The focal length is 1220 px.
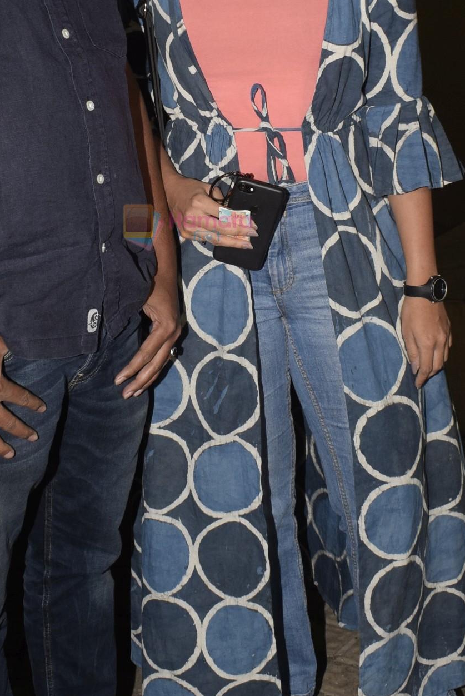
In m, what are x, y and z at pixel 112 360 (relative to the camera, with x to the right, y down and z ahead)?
(-0.22, 0.02, 2.25)

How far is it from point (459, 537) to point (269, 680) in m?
0.51

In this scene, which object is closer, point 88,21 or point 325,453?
point 88,21

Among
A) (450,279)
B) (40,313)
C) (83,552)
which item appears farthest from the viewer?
(450,279)

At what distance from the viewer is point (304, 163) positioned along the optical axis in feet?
7.96

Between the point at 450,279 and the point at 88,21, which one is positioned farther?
the point at 450,279

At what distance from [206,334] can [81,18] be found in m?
0.72

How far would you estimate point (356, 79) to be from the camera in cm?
239

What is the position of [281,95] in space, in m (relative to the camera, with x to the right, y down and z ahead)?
(0.10, -0.50, 2.40)

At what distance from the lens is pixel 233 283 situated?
8.09 feet

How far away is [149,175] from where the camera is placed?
2322 millimetres

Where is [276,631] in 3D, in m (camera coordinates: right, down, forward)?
(0.09, 0.61, 2.70)

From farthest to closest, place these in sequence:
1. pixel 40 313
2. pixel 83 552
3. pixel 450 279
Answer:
pixel 450 279 > pixel 83 552 > pixel 40 313

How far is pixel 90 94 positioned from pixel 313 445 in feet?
3.37

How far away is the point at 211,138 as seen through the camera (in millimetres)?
2443

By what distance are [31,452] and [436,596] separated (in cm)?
104

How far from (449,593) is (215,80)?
1197 millimetres

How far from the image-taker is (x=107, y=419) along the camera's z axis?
232cm

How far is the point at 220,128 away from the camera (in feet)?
7.98

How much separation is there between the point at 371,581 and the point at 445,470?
0.93 ft

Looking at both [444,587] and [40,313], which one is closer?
[40,313]

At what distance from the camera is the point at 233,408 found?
2.51m

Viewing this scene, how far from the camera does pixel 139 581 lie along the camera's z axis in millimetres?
2704
